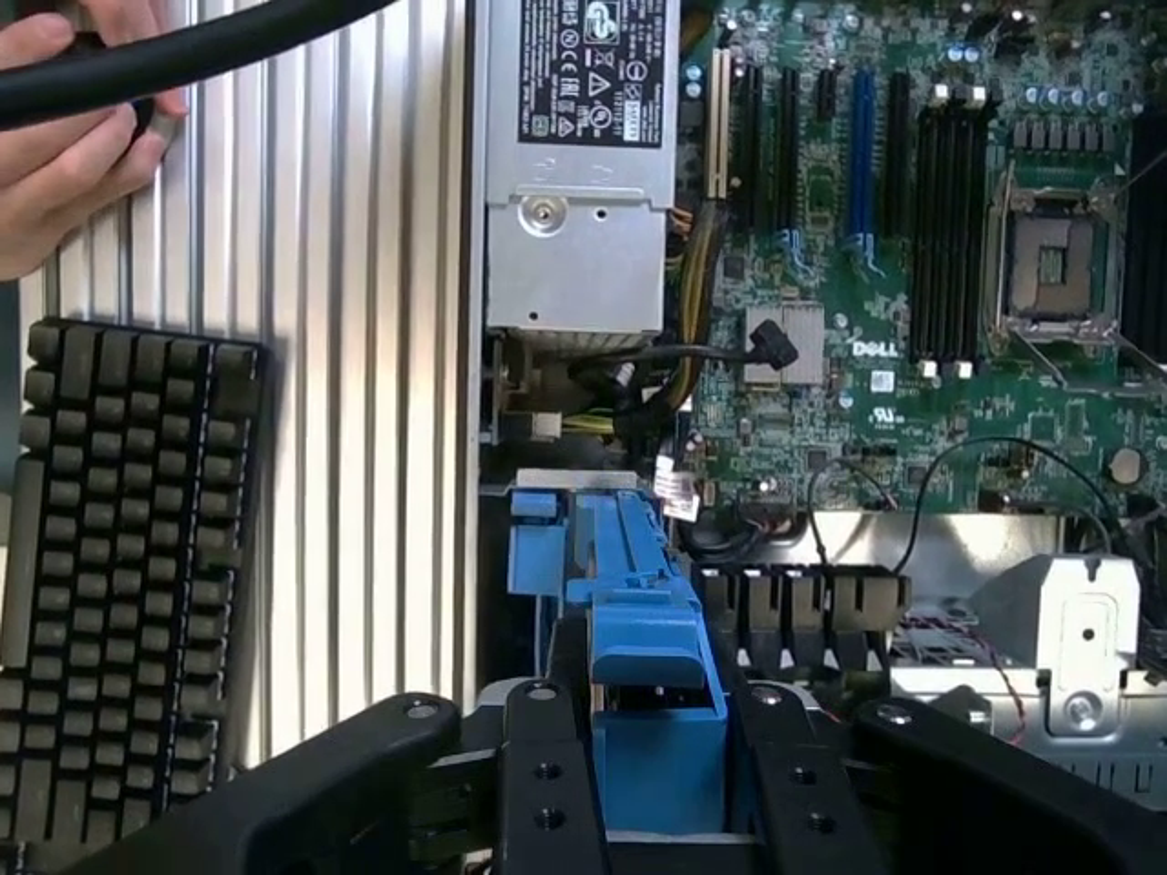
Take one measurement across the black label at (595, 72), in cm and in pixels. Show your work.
Actual span ≈ 5.0 cm
Edge pixels: (519, 71), (663, 74)
Span in the image = √((663 - 519)² + (74 - 71)²) = 144 px
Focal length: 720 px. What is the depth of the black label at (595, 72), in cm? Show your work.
Depth = focal length × actual span / span in the image = 720 × 5.0 / 144 = 25.0 cm
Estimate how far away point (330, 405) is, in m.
0.418
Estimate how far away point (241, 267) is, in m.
0.411
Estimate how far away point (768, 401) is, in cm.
40.7
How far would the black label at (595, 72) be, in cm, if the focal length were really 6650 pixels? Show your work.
Depth = focal length × actual span / span in the image = 6650 × 5.0 / 144 = 230.9 cm
